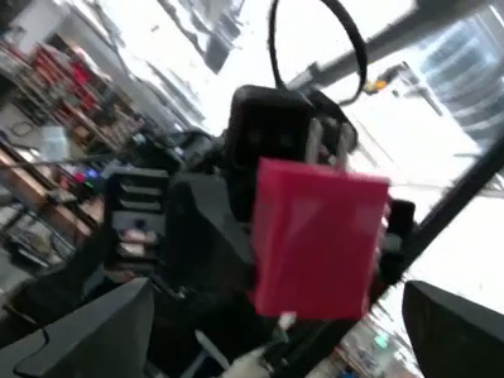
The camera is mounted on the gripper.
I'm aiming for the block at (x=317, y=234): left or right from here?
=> Right.
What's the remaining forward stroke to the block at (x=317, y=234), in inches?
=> Roughly 1.7 in.
